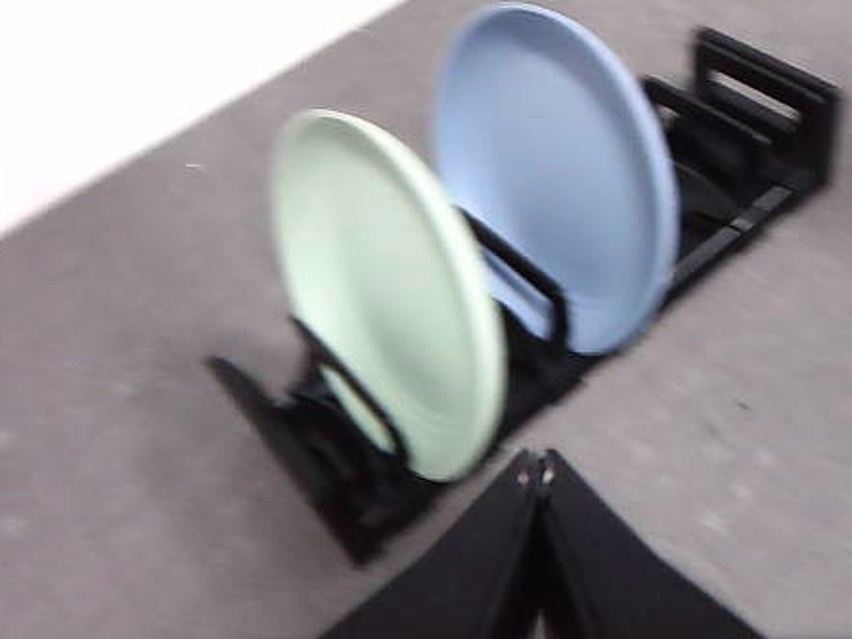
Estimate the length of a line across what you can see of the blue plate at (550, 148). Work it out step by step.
True span ~ 19.2 cm
Edge pixels: (459, 33), (665, 290)
Span in the image = sqrt((665 - 459)**2 + (290 - 33)**2) = 329 px
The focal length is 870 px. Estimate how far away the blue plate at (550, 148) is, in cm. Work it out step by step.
Distance from the camera = focal length * true span / span in the image = 870 * 19.2 / 329 = 50.8 cm
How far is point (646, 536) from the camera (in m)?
0.45
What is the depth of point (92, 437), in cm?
55.5
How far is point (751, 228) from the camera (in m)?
0.56
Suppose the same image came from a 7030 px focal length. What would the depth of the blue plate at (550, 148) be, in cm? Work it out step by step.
Distance from the camera = focal length * true span / span in the image = 7030 * 19.2 / 329 = 410.3 cm
